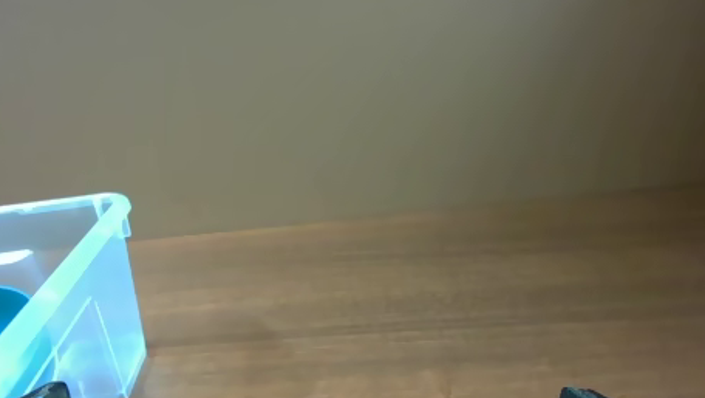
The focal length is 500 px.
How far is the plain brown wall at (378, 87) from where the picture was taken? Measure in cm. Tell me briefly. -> Measured from the camera, the plain brown wall at (378, 87) is 58.4 centimeters away.
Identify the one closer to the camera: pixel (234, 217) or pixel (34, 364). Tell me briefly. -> Comparing how far pixel (234, 217) and pixel (34, 364) are from the camera, the nearer is pixel (34, 364).
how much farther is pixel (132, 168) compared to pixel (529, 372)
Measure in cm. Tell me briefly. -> Taking pixel (529, 372) as the reference, pixel (132, 168) is farther away by 24.0 centimeters.
